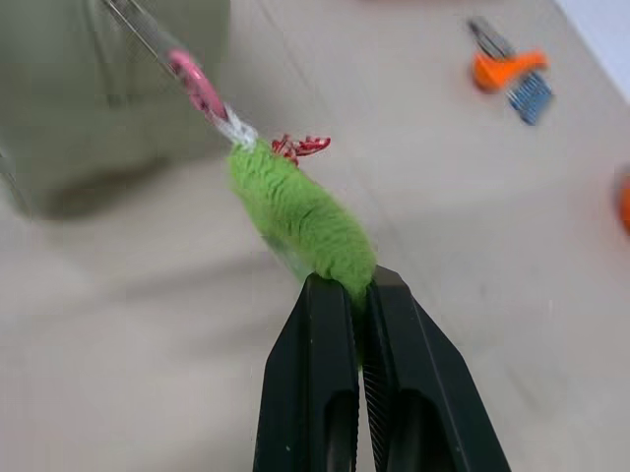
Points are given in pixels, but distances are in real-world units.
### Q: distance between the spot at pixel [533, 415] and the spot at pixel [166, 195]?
about 29 cm

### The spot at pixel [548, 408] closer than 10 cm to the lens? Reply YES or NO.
NO

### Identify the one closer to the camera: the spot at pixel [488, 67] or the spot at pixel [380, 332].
the spot at pixel [380, 332]

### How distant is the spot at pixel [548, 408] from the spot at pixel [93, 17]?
about 35 cm

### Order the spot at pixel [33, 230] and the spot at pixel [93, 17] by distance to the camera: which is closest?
the spot at pixel [93, 17]

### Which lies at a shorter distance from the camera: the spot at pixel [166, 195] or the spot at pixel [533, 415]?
the spot at pixel [166, 195]

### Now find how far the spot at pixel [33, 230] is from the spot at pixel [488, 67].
about 39 cm

